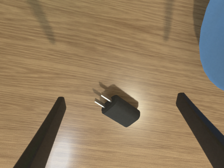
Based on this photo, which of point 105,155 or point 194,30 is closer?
point 194,30

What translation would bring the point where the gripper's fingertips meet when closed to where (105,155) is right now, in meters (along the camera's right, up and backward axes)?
(-0.020, -0.115, -0.132)

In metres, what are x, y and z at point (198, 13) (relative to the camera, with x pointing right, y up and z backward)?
(0.082, 0.067, -0.143)

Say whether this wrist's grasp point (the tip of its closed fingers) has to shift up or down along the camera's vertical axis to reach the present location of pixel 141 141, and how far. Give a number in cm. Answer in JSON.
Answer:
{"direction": "down", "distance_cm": 8.1}

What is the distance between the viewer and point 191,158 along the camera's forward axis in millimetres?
283

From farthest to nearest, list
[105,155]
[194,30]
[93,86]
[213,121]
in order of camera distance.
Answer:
[105,155] > [213,121] > [93,86] > [194,30]

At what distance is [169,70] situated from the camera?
0.177 m

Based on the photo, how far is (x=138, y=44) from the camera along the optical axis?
159 mm

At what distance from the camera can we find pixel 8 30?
0.149m

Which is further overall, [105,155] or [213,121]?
[105,155]

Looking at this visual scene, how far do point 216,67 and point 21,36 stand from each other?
20.2cm

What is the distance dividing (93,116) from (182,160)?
0.200 m

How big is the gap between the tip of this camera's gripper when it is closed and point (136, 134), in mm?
122

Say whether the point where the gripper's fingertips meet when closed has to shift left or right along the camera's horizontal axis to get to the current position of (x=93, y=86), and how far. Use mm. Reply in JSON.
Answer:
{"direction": "left", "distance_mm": 31}

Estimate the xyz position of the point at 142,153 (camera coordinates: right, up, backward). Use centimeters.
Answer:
(5.5, -12.4, -27.2)

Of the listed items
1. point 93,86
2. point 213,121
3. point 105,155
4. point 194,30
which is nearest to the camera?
point 194,30

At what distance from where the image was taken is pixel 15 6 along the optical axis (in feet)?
0.451

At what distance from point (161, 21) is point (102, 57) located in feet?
0.225

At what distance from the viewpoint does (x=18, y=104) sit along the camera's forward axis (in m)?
0.203

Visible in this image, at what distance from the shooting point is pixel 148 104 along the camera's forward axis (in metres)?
0.206

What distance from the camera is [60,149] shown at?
0.260 m

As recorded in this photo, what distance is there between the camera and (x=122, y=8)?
14.0cm

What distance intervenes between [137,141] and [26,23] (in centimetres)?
22.5

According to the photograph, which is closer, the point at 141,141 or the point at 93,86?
the point at 93,86

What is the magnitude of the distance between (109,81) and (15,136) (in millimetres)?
182

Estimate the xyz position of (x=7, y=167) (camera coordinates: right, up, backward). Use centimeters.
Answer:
(-20.0, -15.9, -29.0)
